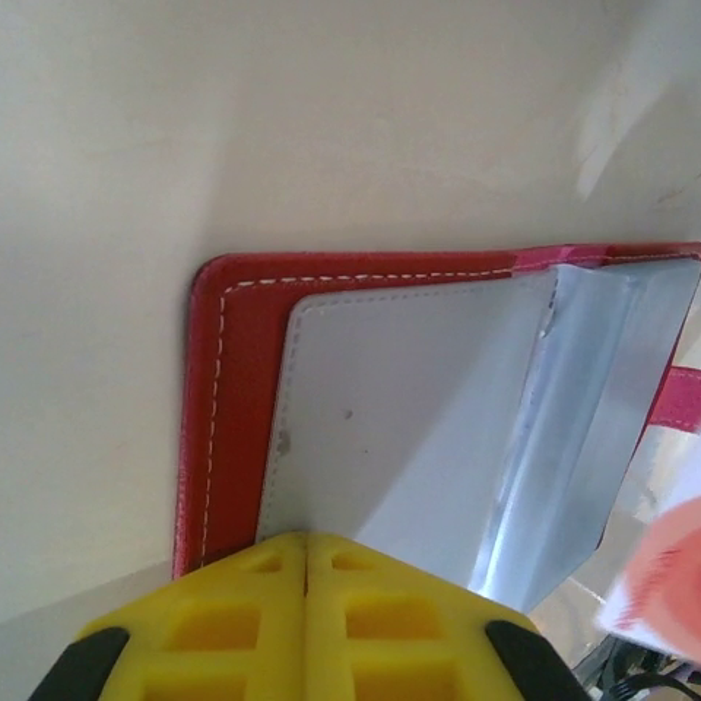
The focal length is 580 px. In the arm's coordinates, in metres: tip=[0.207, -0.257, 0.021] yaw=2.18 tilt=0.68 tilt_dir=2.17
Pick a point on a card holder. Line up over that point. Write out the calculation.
Card holder: at (221, 367)
Where the gripper would land: (285, 543)
Error right in the image ≈ -0.011 m
Error up in the image ≈ 0.038 m
Image right, in the arm's axes = (cos(yaw), sin(yaw)) = (cos(2.18), sin(2.18)) = (-0.572, 0.820)
Image up, in the arm's axes = (-sin(yaw), cos(yaw)) = (-0.820, -0.572)
Move = error right × image right + error up × image up = -0.011 × (-0.572, 0.820) + 0.038 × (-0.820, -0.572) = (-0.025, -0.031) m
Target = tip + move = (0.207, -0.257) + (-0.025, -0.031) = (0.182, -0.288) m
Length of the move = √((-0.025)² + (-0.031)²) = 0.040 m
Lined up before moving (within 0.02 m)? 0.040 ≥ 0.02, so no
